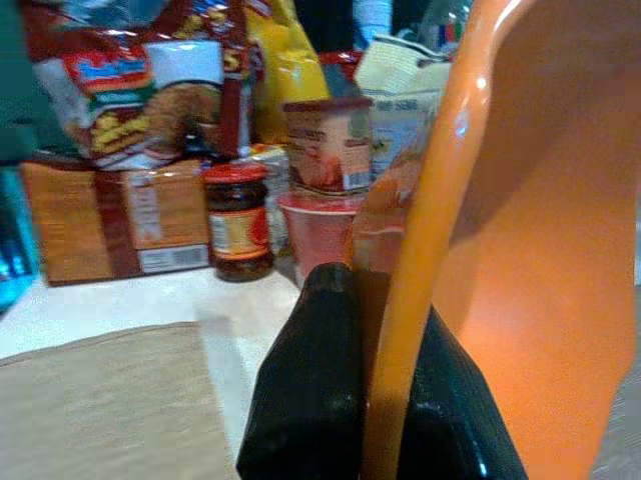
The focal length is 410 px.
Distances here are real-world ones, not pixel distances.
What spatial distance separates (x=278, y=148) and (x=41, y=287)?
27.7cm

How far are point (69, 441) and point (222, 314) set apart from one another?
140 mm

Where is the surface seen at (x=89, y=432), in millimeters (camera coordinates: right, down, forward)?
(-123, 102, 212)

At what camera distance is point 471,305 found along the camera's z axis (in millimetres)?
161

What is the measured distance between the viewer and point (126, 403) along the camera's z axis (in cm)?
23.1

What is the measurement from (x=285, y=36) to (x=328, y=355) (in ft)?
1.342

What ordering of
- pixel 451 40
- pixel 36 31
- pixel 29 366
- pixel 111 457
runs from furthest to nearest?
pixel 451 40, pixel 36 31, pixel 29 366, pixel 111 457

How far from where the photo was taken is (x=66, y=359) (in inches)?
10.87

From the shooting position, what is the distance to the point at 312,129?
0.347 metres

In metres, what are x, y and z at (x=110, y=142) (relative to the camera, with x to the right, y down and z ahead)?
(-0.196, -0.089, 0.372)

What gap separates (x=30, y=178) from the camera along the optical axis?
36.3 centimetres

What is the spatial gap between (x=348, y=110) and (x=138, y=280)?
0.265m

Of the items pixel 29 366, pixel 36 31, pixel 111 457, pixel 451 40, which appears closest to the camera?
pixel 111 457

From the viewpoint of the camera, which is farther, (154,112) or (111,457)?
(154,112)

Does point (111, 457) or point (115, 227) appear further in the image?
point (115, 227)

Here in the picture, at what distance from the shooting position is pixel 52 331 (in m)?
0.318

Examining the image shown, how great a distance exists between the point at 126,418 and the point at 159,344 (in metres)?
0.073

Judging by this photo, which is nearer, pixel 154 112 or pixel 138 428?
pixel 138 428

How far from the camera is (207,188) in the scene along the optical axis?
1.217ft

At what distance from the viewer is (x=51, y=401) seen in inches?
9.29

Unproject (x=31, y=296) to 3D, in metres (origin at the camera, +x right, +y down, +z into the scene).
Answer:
(-0.279, 0.055, 0.385)

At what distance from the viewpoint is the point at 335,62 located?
18.12 inches

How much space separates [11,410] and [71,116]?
261 millimetres
